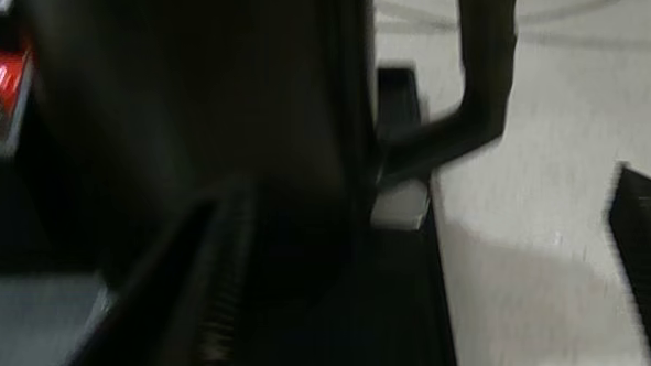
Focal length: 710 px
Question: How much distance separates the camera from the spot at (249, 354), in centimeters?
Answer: About 30 cm from the camera.

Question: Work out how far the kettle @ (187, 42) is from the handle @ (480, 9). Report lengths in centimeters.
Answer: About 10 cm apart.

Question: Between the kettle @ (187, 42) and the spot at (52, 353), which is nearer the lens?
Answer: Should be the kettle @ (187, 42).

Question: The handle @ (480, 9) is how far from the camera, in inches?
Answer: I'd estimate 9 in.

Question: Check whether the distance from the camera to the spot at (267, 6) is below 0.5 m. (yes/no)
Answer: yes

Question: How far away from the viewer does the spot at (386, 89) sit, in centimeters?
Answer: The depth is 43 cm.

